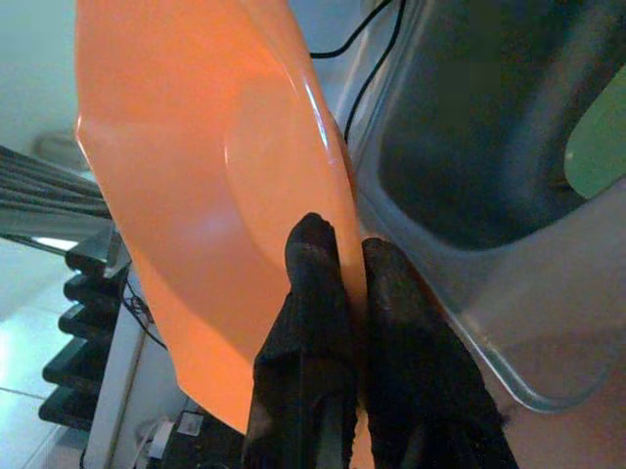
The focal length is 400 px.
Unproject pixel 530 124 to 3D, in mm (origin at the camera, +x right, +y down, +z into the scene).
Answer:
(234, -125, 423)

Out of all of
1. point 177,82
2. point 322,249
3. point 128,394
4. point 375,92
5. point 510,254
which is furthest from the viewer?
point 128,394

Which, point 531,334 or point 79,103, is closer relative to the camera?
point 531,334

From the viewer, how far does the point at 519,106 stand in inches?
16.89

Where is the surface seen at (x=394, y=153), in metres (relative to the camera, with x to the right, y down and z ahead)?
(0.083, -0.090, 0.416)

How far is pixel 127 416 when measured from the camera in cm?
69.7

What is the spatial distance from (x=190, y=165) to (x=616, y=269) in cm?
20.1

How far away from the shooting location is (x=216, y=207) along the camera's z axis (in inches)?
8.99

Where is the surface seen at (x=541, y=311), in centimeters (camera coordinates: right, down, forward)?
(7.1, 2.3, 12.3)

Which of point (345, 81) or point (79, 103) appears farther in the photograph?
point (345, 81)

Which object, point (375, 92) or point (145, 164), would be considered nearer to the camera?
point (145, 164)

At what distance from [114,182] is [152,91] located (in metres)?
0.060

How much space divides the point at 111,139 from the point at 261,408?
209 millimetres

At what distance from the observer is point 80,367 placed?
71.1cm

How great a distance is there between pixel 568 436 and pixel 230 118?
0.186m

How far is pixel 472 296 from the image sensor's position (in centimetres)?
16.3

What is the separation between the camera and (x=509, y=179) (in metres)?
0.408

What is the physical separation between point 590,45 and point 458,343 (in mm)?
471

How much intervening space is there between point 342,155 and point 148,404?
749mm

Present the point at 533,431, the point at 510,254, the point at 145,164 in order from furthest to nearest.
1. the point at 145,164
2. the point at 510,254
3. the point at 533,431

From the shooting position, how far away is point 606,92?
0.339 meters

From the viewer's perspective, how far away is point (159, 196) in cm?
23.1

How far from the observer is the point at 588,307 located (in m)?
0.107
